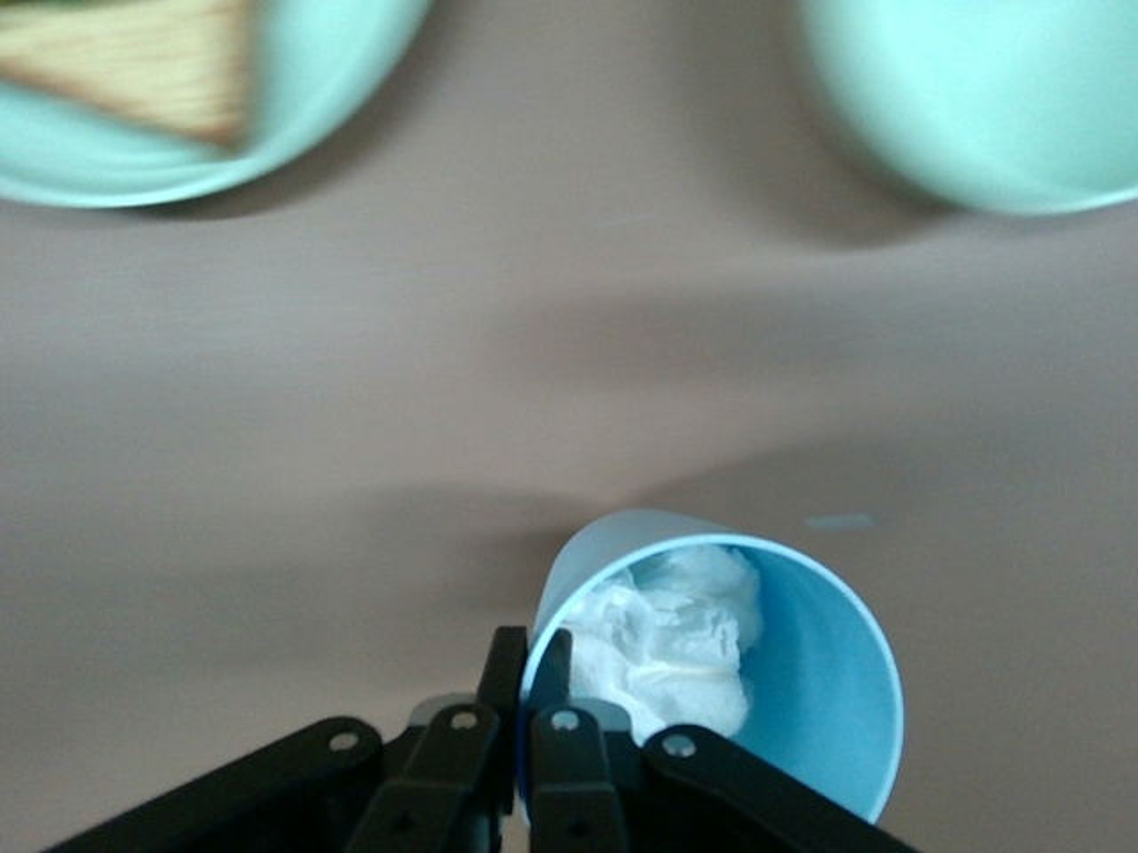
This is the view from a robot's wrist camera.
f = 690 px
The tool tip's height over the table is 8.7 centimetres.
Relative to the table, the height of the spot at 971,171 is 2.3 centimetres.
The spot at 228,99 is 2.3 centimetres above the table.
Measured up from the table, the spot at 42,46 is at 2.6 centimetres.
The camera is 23.9 centimetres above the table.
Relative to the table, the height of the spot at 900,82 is 1.5 centimetres.
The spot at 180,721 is 0.0 centimetres above the table.
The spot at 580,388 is 0.0 centimetres above the table.
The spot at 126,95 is 2.4 centimetres above the table.
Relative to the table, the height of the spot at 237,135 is 1.8 centimetres.
